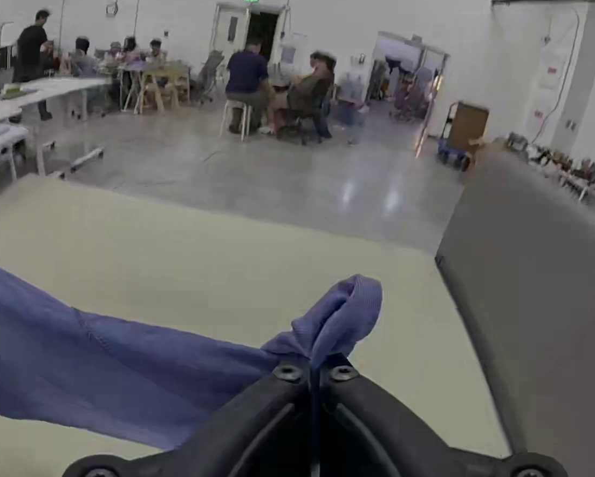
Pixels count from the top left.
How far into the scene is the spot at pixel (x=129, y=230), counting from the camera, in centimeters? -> That's 98.3 cm.
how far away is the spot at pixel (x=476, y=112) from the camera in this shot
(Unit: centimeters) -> The camera is 418.4 cm from the spot at pixel (x=476, y=112).
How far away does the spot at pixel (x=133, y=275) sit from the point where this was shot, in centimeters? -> Around 81.5 cm.
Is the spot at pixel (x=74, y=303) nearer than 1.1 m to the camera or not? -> yes
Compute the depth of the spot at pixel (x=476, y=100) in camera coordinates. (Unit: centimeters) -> It's about 580.7 cm away.
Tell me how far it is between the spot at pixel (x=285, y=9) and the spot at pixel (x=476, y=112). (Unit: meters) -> About 4.225 m.
